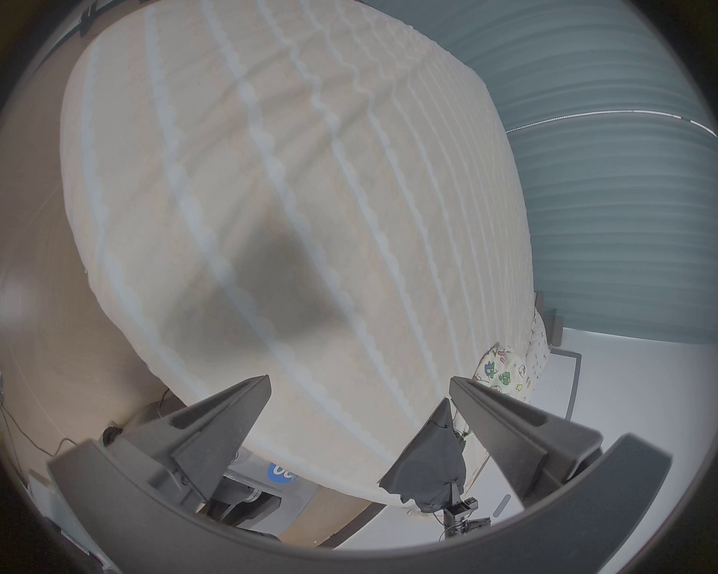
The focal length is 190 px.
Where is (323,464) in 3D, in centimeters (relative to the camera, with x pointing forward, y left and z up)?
(18.8, 4.2, -22.1)

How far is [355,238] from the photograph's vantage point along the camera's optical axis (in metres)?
0.20

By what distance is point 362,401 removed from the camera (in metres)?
0.21

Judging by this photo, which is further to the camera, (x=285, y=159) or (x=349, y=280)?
(x=349, y=280)

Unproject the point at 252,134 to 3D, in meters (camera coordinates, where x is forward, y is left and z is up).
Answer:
(0.125, 0.089, 0.129)

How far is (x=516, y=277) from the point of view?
0.66 meters

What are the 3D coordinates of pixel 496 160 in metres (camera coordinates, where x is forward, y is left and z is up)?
(0.504, -0.477, 0.435)

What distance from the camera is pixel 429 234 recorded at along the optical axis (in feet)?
0.88

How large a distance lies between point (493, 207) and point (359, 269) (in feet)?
1.63

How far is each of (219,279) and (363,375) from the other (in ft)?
0.58

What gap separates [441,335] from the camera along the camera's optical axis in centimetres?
30.6

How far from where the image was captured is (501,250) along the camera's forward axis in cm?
49.4

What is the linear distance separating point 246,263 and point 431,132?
353mm

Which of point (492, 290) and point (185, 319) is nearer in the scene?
point (185, 319)

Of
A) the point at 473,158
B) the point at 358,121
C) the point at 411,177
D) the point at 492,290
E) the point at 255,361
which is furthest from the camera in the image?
the point at 492,290

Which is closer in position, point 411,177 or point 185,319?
point 185,319

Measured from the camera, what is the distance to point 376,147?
0.665 feet

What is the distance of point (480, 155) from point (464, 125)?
9.5cm

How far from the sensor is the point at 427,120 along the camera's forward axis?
264 mm

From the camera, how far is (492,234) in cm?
43.8

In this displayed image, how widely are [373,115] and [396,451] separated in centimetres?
50.9

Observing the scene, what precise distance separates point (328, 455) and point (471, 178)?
22.09 inches

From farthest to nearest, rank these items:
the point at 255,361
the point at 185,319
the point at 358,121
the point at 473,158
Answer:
the point at 473,158 → the point at 358,121 → the point at 255,361 → the point at 185,319
